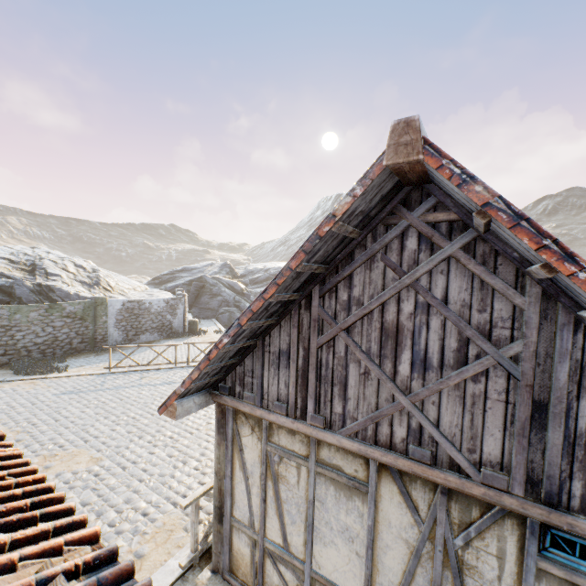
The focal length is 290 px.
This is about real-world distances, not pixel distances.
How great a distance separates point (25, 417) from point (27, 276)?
52.0ft

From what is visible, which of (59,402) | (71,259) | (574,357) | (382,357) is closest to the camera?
(574,357)

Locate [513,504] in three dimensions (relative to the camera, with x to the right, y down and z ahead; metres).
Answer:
(1.82, 1.75, 2.42)

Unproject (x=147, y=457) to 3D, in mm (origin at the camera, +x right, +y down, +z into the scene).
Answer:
(-3808, 4312, 7688)

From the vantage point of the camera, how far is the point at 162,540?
5.32 metres

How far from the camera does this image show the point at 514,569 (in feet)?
8.77

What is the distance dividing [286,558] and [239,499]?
3.26 ft

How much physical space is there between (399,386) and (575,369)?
1.34 meters

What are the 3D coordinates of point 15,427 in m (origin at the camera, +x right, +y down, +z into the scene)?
(-8.44, 4.07, 8.90)

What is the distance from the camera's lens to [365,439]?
3.13m

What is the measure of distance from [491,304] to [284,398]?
2.48 meters

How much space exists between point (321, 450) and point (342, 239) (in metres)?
2.64

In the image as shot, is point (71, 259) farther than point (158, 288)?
No

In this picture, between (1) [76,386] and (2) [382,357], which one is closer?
(2) [382,357]

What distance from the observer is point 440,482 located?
270 centimetres

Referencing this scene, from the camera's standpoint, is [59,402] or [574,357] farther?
[59,402]

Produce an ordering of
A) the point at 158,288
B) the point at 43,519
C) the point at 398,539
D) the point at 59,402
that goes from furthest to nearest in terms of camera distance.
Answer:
the point at 158,288, the point at 59,402, the point at 398,539, the point at 43,519

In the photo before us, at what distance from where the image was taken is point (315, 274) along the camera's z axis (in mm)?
3230

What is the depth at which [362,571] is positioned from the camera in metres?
3.46

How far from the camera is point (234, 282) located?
114ft

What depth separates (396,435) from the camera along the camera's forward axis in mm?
2959

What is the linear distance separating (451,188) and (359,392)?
7.03ft

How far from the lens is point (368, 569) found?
133 inches
